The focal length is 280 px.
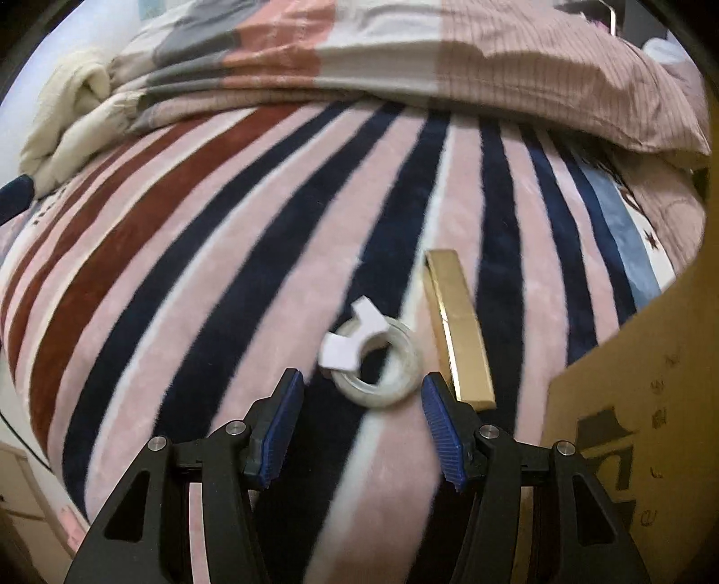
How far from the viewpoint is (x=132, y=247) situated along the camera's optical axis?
0.548ft

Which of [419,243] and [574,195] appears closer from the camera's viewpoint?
[419,243]

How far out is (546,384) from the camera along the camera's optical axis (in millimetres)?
119

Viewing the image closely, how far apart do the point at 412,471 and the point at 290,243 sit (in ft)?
0.470

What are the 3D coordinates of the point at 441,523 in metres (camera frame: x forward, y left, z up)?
(0.088, -0.036, -0.094)

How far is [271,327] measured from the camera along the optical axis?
0.138 m

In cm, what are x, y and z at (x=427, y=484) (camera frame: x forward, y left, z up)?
(9.8, -2.9, -7.6)

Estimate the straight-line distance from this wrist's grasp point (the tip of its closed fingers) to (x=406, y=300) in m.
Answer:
0.050

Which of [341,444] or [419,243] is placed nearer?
[341,444]

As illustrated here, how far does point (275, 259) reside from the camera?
160 millimetres

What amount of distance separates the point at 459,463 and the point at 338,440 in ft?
0.195

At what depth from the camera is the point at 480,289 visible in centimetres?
15.0

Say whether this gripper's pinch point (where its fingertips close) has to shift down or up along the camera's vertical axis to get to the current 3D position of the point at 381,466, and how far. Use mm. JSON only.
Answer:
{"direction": "down", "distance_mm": 31}

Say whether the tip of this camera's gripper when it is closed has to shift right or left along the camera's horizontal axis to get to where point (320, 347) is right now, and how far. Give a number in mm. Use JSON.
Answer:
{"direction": "left", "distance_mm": 20}

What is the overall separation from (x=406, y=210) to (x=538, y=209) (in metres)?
0.127

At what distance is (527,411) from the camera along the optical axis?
0.368ft

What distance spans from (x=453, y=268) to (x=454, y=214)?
0.221 ft

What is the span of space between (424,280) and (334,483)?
0.113 m

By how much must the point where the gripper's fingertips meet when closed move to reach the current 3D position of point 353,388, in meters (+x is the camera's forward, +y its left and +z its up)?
(-0.013, 0.003, 0.001)

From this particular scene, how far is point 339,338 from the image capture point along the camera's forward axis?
122 mm

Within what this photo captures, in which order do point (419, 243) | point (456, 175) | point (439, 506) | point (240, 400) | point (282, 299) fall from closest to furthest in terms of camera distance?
point (439, 506), point (240, 400), point (282, 299), point (419, 243), point (456, 175)

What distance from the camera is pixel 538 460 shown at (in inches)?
2.47

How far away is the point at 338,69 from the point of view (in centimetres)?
27.0

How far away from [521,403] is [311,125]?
1.102 feet

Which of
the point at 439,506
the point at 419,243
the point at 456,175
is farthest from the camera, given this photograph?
the point at 456,175

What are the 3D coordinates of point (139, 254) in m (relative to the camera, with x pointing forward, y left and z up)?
(0.163, 0.171, 0.041)

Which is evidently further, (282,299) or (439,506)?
(282,299)
